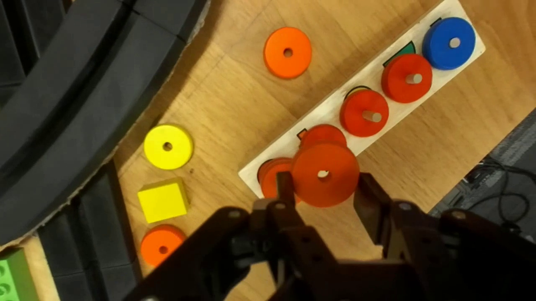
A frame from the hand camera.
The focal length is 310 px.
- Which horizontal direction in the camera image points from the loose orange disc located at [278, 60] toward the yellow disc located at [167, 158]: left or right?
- left
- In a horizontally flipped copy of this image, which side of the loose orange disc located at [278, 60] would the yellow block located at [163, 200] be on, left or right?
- right
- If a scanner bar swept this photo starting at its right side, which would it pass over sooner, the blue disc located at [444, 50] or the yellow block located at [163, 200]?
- the blue disc
